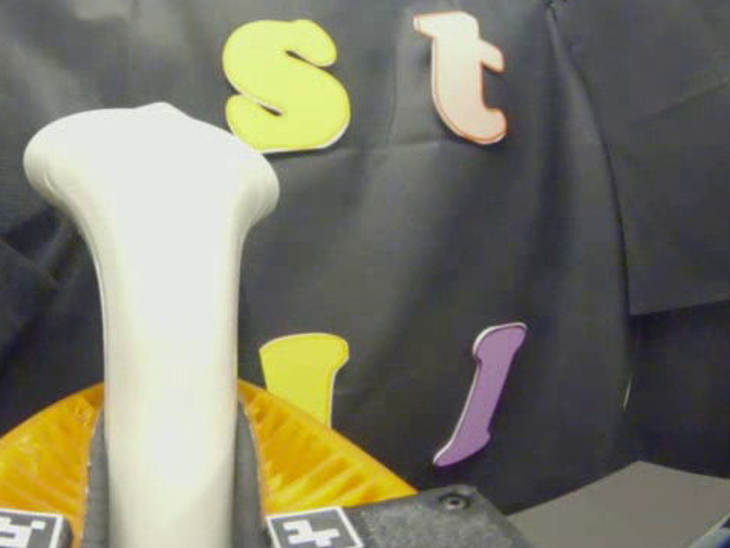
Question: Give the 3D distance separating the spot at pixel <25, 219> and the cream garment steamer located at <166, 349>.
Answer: 16.0 centimetres

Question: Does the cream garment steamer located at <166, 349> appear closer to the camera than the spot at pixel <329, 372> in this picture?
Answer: Yes

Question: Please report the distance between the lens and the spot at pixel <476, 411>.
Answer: 86.0 centimetres

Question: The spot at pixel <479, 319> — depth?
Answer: 82.9 centimetres

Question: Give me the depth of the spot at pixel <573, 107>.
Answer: 90.0 centimetres

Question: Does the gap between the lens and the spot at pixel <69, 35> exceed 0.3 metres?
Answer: Yes

